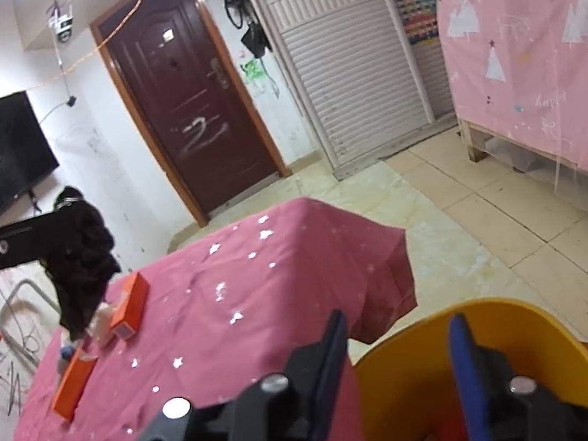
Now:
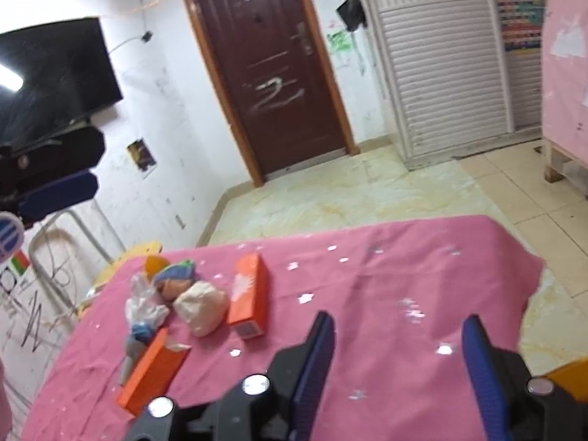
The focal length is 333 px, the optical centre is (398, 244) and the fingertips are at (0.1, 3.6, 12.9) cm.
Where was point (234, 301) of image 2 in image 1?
[116, 311]
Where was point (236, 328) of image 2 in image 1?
[118, 332]
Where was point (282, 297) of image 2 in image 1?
[153, 301]
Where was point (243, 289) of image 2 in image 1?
[123, 300]
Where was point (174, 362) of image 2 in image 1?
[86, 369]
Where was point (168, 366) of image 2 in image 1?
[82, 373]
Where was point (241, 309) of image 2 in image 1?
[118, 315]
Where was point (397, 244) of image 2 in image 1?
[229, 239]
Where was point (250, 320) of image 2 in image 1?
[122, 322]
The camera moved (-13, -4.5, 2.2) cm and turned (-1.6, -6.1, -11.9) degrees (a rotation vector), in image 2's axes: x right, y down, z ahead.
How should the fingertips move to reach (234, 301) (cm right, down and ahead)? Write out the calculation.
Same point in image 1: (116, 311)
Lens distortion: too large to triangulate
Depth ≈ 25.1 cm
Right of the camera ≈ -13.6 cm
Down from the camera ≈ 4.7 cm
Offset = (right, down, depth) − fingertips = (-13.6, 4.7, 25.1) − (0.1, 3.6, 12.9) = (-13.7, 1.1, 12.2) cm
Would closing now pinch that exact spot? no
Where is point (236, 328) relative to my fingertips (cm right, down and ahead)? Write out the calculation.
Same point in image 1: (118, 332)
Lens distortion: too large to triangulate
Depth ≈ 23.6 cm
Right of the camera ≈ -12.8 cm
Down from the camera ≈ 6.7 cm
Offset = (right, down, depth) − fingertips = (-12.8, 6.7, 23.6) − (0.1, 3.6, 12.9) = (-12.9, 3.1, 10.7) cm
Would closing now pinch that exact spot? no
